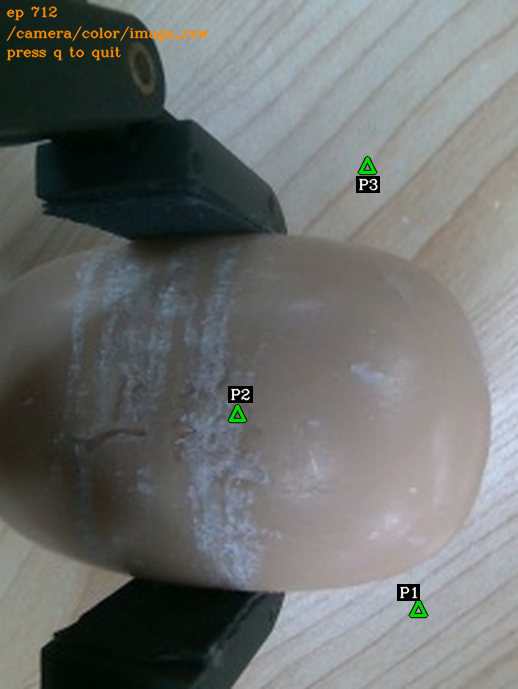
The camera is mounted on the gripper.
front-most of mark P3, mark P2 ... mark P2
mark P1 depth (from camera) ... 11.8 cm
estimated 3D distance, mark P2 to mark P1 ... 8.2 cm
